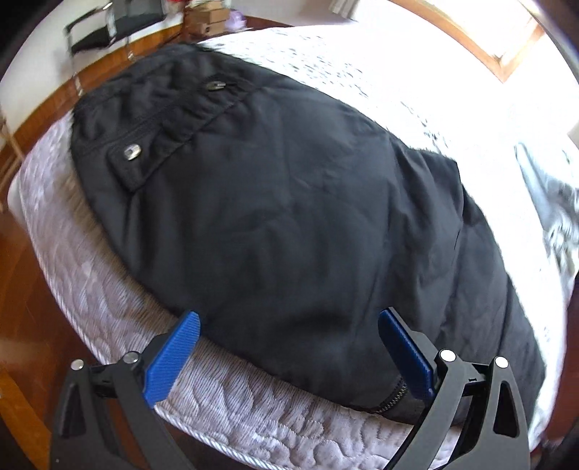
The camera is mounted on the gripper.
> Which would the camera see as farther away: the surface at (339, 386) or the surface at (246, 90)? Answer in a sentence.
Ranking the surface at (339, 386) and the surface at (246, 90) by depth, the farther comes out as the surface at (246, 90).
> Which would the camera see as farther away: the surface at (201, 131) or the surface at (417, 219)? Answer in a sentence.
Ranking the surface at (201, 131) and the surface at (417, 219) by depth, the farther comes out as the surface at (417, 219).
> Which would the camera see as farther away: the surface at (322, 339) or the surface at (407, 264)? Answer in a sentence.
Ranking the surface at (322, 339) and the surface at (407, 264) by depth, the farther comes out as the surface at (407, 264).
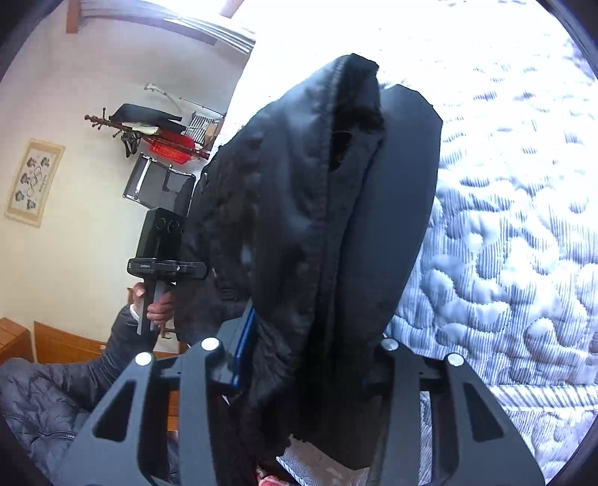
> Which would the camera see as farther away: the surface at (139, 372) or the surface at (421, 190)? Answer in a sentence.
Ranking the surface at (139, 372) and the surface at (421, 190) by depth, the farther comes out as the surface at (421, 190).
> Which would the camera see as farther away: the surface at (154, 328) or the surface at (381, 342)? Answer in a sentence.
Ranking the surface at (154, 328) and the surface at (381, 342) by depth, the farther comes out as the surface at (154, 328).
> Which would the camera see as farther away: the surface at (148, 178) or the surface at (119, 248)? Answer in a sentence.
Ranking the surface at (148, 178) and the surface at (119, 248) by depth, the farther comes out as the surface at (119, 248).
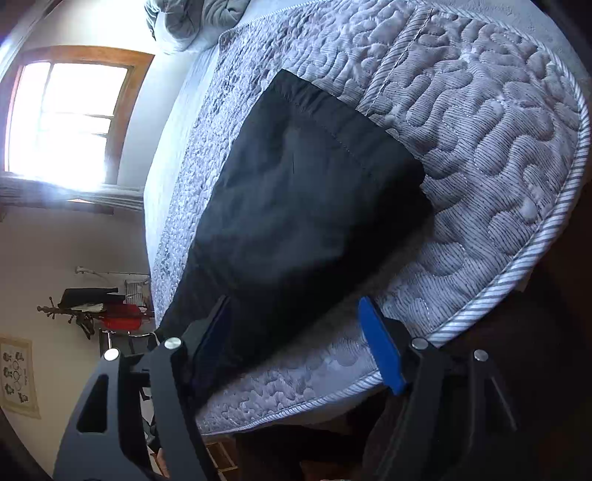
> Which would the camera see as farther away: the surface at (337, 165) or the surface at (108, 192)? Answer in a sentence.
Ranking the surface at (337, 165) and the surface at (108, 192) by depth, the farther comes out as the surface at (108, 192).
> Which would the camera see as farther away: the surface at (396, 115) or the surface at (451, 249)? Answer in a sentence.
Ranking the surface at (396, 115) and the surface at (451, 249) by depth, the farther comes out as the surface at (396, 115).
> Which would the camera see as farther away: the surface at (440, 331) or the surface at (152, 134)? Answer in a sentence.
Ranking the surface at (440, 331) and the surface at (152, 134) by depth, the farther comes out as the surface at (152, 134).
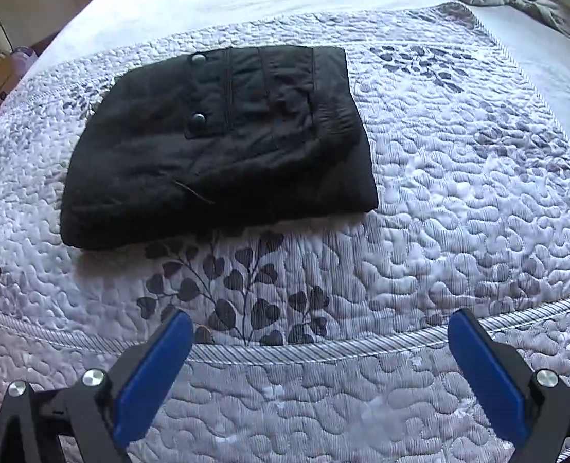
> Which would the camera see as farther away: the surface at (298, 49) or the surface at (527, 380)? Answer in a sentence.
Ranking the surface at (298, 49) and the surface at (527, 380) by depth, the farther comes out as the surface at (298, 49).
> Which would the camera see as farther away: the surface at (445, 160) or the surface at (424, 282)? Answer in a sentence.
Ranking the surface at (445, 160) and the surface at (424, 282) by depth, the farther comes out as the surface at (445, 160).
